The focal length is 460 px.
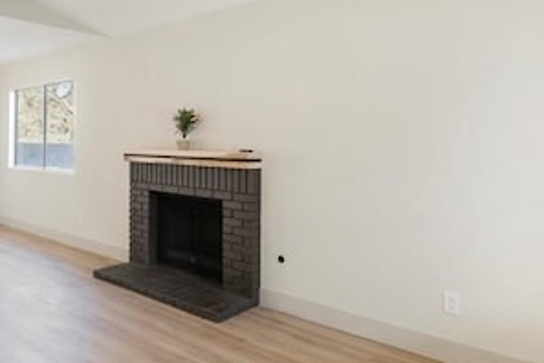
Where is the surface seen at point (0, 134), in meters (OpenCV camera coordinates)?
(-4.36, -0.73, 6.56)

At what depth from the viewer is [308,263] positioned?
3.84 m

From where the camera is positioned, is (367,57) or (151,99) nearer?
(367,57)

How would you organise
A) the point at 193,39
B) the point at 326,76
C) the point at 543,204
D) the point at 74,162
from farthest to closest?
the point at 74,162 > the point at 193,39 > the point at 326,76 > the point at 543,204

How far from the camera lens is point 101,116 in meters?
5.15

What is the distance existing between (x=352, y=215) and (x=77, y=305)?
91.1 inches

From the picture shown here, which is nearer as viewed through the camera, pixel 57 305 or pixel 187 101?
pixel 57 305

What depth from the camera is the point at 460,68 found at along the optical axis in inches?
124

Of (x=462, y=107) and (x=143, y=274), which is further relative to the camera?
(x=143, y=274)

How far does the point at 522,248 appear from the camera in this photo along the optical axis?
10.2ft

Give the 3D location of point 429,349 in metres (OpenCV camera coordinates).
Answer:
(0.93, 1.05, 3.41)

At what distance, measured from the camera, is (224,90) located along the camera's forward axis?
416cm

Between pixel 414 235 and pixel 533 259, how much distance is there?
0.62 m

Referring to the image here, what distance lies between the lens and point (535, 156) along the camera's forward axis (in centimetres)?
302

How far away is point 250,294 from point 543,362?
6.22 feet

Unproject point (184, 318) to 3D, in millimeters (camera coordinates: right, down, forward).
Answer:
(-730, 1061, 3658)

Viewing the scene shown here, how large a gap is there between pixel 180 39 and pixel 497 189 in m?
2.91

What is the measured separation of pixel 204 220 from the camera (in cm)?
450

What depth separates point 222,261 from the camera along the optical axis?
426 cm

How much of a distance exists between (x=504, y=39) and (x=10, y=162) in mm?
6446

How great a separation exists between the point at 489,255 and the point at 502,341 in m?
0.50

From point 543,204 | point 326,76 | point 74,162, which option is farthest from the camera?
point 74,162

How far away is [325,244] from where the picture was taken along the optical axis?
148 inches
